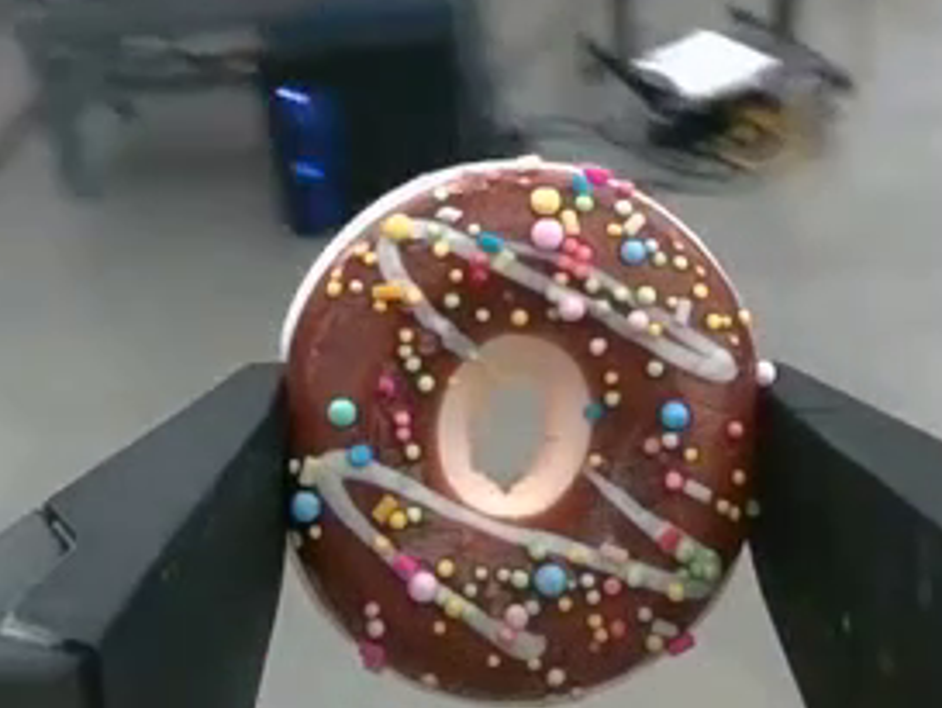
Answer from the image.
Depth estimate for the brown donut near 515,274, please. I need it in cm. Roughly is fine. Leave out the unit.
10
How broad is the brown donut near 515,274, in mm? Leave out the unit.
40
